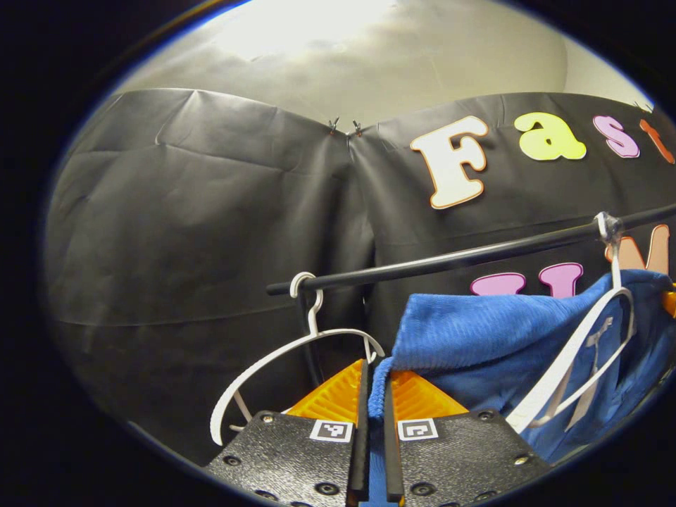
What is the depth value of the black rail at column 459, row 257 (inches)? 7.2
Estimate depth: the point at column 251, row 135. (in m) 0.517
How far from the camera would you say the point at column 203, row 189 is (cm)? 37.7
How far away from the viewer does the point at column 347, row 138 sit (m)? 0.934
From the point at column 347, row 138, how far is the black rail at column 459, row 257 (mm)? 977
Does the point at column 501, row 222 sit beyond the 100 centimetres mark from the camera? No.
